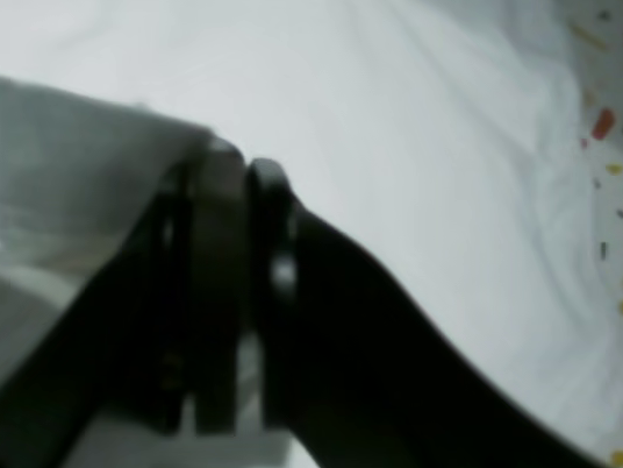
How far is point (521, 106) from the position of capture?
29.3 cm

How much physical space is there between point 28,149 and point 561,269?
214mm

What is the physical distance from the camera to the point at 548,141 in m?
0.295

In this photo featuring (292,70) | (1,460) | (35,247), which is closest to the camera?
(1,460)

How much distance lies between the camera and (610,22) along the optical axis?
343mm

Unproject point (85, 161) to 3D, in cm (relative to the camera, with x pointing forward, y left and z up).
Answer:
(18.3, 6.8, 2.2)

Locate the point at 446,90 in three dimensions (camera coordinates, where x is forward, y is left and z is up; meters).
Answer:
(0.276, -0.056, 0.061)

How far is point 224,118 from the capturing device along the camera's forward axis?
0.223 m

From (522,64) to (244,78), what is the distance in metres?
0.137

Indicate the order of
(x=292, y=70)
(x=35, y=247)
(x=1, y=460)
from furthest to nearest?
(x=292, y=70) > (x=35, y=247) > (x=1, y=460)

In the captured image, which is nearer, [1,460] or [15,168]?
[1,460]

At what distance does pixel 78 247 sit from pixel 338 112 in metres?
0.118

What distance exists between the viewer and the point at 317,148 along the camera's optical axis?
239 millimetres

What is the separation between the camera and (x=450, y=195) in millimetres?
262

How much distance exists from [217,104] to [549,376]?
0.163 m

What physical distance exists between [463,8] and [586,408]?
0.569 ft

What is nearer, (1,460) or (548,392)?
(1,460)

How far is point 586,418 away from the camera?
0.259 m

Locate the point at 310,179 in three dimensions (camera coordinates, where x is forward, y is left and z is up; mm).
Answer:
(233, 1, 20)

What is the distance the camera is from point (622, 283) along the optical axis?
29.2 centimetres

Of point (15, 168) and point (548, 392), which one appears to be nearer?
point (15, 168)

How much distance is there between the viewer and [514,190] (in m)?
0.278

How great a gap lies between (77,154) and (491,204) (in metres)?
0.167
